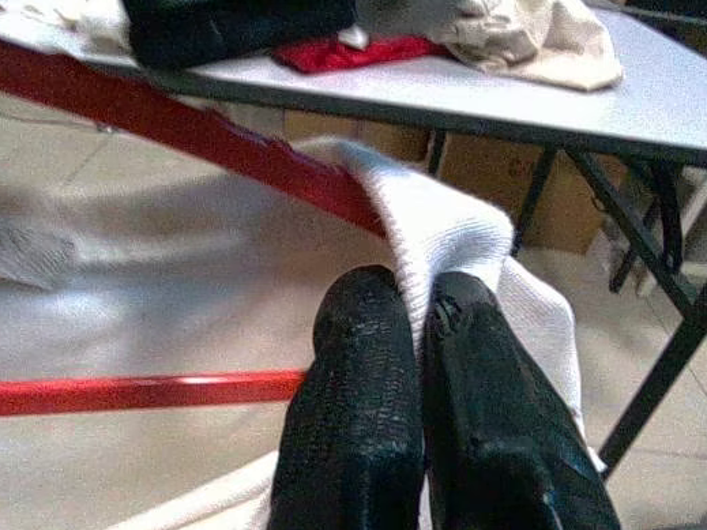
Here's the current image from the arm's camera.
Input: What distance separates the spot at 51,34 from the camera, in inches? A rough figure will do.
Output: 18 in
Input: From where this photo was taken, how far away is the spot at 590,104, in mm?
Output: 545 mm
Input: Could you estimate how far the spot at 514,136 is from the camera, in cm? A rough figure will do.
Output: 49 cm
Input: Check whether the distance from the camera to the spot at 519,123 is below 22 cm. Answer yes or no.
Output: no
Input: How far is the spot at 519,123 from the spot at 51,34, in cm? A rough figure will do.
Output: 41 cm
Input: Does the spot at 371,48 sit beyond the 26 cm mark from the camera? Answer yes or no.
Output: yes
